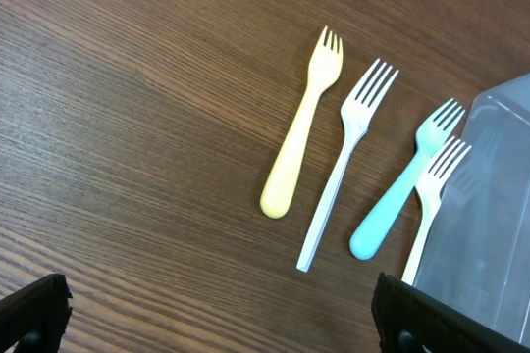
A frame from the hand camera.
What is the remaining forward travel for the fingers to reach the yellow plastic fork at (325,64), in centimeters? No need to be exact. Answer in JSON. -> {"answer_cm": 19}
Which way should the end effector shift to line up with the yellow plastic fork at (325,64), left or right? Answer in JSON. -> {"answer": "right"}
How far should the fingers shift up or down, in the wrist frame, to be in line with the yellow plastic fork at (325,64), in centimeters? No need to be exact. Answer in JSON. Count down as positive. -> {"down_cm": -4}
